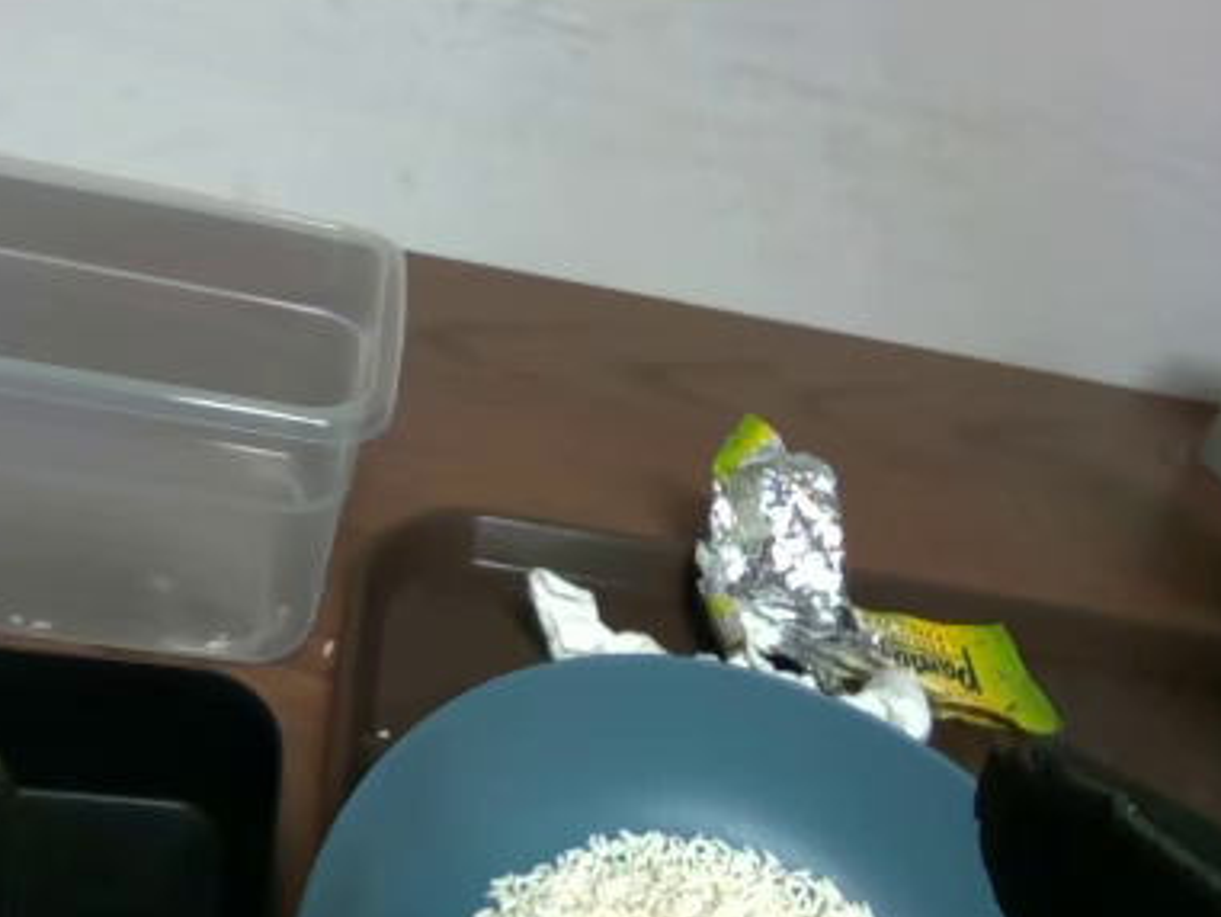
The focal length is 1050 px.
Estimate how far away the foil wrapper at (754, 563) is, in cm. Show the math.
True span ≈ 5.3 cm
Edge pixels: (702, 579), (843, 537)
Apparent span = sqrt((843 - 702)^2 + (579 - 537)^2) = 147 px
Depth = focal length * true span / apparent span = 1050 * 5.3 / 147 = 37.9 cm
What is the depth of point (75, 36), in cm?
54.0
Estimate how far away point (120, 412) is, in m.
0.258
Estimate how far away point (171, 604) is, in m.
0.305
